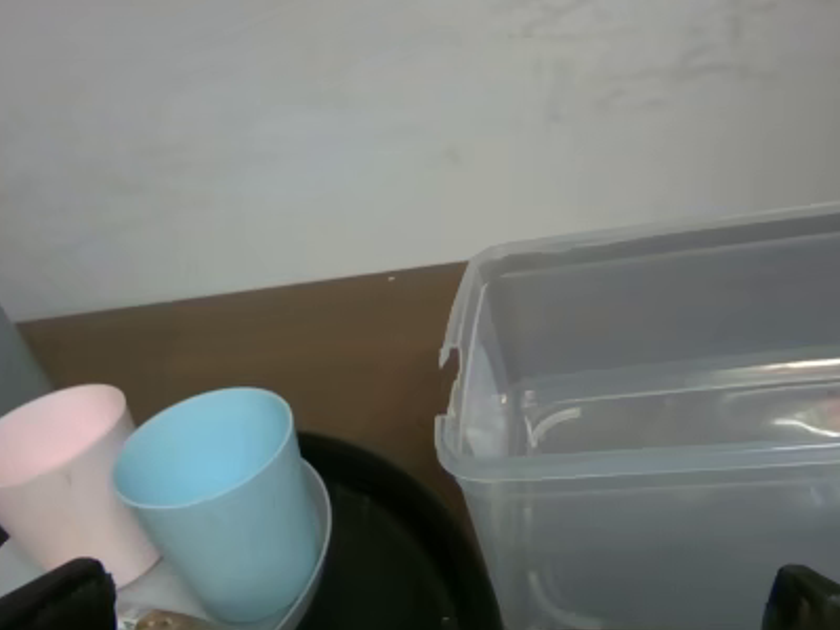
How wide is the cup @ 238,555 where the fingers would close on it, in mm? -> 64
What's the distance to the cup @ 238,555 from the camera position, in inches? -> 10.7
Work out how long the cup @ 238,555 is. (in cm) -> 9.9
